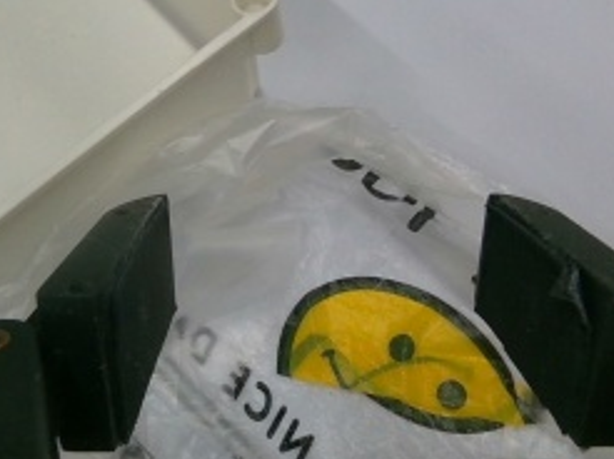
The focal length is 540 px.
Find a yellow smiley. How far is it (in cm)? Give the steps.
Location: (380, 343)
Edges: (296, 311), (512, 390)
Apparent size = √((512 - 296)² + (390 - 311)²) = 230 px
True size ≈ 9.7 cm
Distance from the camera = focal length × true size / apparent size = 540 × 9.7 / 230 = 22.8 cm
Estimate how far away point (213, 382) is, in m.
0.242
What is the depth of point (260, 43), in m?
0.223
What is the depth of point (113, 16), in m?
0.318
